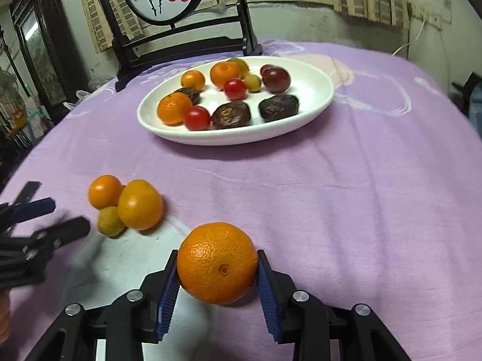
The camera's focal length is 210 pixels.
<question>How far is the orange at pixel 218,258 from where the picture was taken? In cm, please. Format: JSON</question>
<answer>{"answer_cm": 9.5}</answer>
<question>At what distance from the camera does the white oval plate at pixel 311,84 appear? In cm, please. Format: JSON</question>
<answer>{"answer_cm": 24.1}</answer>
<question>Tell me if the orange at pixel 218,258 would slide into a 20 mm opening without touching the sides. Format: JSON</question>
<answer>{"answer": false}</answer>
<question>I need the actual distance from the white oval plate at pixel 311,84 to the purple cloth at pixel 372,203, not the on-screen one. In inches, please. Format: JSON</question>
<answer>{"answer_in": 7.6}</answer>
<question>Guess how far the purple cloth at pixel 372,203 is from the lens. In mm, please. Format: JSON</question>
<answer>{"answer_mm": 137}</answer>
